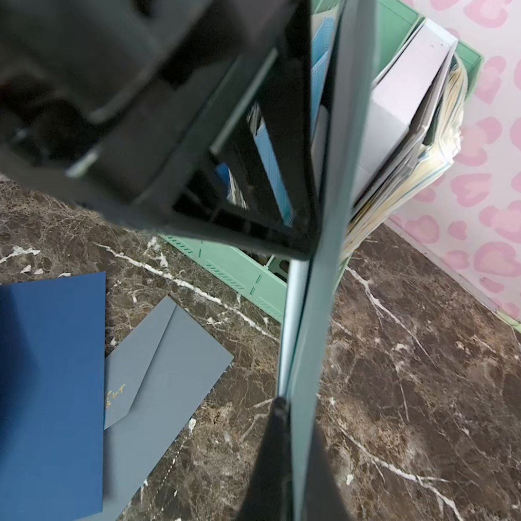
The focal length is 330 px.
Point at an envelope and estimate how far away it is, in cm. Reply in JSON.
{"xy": [166, 365], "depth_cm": 37.3}
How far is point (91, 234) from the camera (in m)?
0.42
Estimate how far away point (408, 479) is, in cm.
39.6
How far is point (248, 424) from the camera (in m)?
0.37
